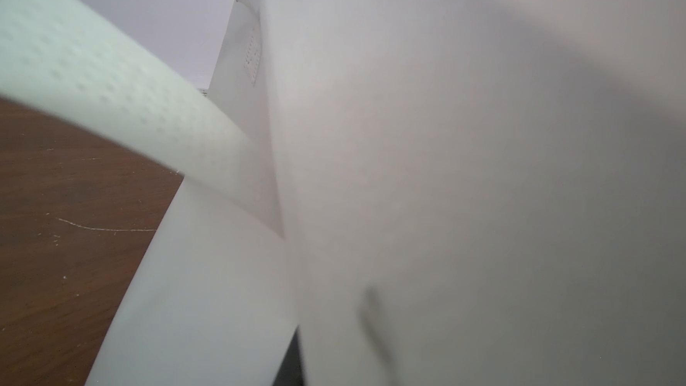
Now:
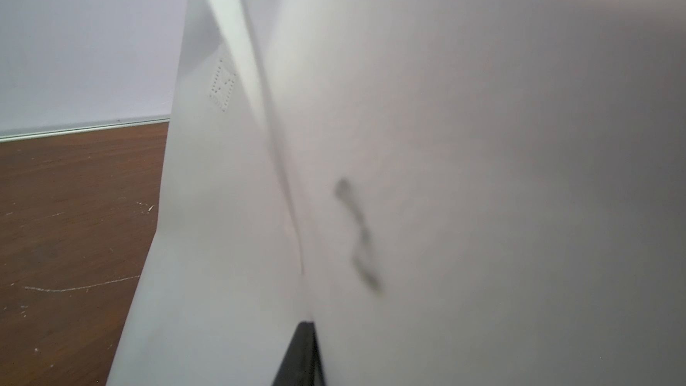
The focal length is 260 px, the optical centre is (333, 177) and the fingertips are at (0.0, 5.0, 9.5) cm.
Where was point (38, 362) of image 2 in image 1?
[65, 289]
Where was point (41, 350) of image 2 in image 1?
[68, 279]
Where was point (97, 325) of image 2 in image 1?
[121, 267]
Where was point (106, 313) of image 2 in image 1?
[130, 257]
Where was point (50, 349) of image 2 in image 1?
[77, 279]
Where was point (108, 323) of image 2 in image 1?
[131, 267]
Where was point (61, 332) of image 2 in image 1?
[88, 266]
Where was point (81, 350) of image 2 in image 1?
[105, 287]
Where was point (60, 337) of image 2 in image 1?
[87, 271]
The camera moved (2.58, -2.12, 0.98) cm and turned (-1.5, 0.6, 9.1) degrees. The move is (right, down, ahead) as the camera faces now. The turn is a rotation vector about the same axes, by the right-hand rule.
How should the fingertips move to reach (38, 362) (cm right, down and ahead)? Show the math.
Match in image 1: (65, 289)
Lens distortion: small
Corrected for the turn = (65, 289) rotated by (1.5, -0.6, -9.1) degrees = (83, 323)
Shift in x = 83 − 38 = 45 px
Pixels from centre = 83 − 333 = -250 px
Depth = (focal length × move right − pixels from centre × move ahead) / shift = (260 × 2.58 − (-250) × 0.98) / 45 = (670.8 − (-245)) / 45 = 915.8 / 45 = 20.4 cm
Right of the camera ≈ -23.4 cm
Down from the camera ≈ 13.6 cm
From the fingertips = (right, down, depth) − fingertips = (-23.4, 13.6, 20.4) − (0.0, 5.0, 9.5) = (-23.4, 8.6, 10.9) cm
Between the fingers? no
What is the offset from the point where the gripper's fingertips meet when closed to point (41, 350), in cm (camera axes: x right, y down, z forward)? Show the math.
Match in image 1: (68, 279)
Lens distortion: small
Corrected for the turn = (68, 279) rotated by (1.5, -0.6, -9.1) degrees = (85, 313)
Shift in x = 85 − 41 = 44 px
Pixels from centre = 85 − 333 = -248 px
Depth = (focal length × move right − pixels from centre × move ahead) / shift = (260 × 2.58 − (-248) × 0.98) / 44 = (670.8 − (-243.04)) / 44 = 913.84 / 44 = 20.8 cm
Right of the camera ≈ -23.6 cm
Down from the camera ≈ 12.9 cm
From the fingertips = (right, down, depth) − fingertips = (-23.6, 12.9, 20.8) − (0.0, 5.0, 9.5) = (-23.6, 7.9, 11.3) cm
Between the fingers? no
